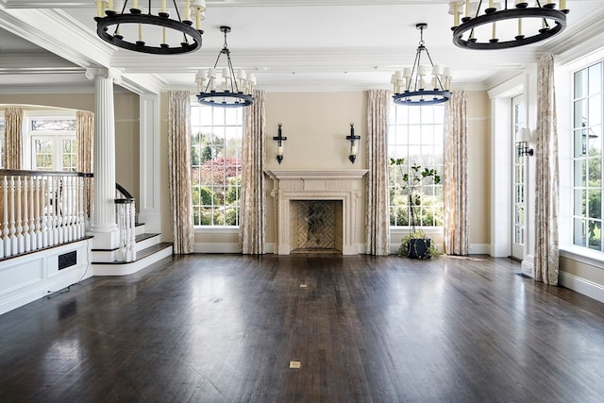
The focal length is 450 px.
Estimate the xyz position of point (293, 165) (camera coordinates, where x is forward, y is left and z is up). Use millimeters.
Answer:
(9180, 163, 730)

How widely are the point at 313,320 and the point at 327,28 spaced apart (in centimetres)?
383

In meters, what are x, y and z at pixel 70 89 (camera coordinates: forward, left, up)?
(9.02, 4.64, 2.25)

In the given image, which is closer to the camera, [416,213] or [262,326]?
[262,326]

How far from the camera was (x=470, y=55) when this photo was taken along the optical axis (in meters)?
6.86

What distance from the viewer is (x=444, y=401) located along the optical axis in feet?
9.29

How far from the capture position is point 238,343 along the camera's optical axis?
153 inches

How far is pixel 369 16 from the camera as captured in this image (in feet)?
18.4

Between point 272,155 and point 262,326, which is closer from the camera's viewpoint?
point 262,326

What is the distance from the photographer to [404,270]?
733 centimetres

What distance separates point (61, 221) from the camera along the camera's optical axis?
6.28 metres

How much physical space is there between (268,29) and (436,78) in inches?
91.2

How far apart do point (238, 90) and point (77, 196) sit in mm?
2899

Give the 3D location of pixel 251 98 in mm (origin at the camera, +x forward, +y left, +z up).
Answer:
(6176, 692, 1409)

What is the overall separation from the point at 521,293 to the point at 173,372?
4.41 metres

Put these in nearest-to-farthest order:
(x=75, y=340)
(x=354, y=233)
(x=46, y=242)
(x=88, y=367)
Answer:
1. (x=88, y=367)
2. (x=75, y=340)
3. (x=46, y=242)
4. (x=354, y=233)

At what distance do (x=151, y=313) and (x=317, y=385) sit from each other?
8.09ft

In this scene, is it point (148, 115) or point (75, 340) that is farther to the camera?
point (148, 115)

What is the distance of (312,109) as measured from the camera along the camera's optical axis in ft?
30.0

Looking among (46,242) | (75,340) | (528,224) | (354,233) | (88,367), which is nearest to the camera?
(88,367)

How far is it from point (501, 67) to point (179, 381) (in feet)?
21.3

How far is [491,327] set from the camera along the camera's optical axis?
4.32 m

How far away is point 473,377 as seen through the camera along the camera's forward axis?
3.20 m
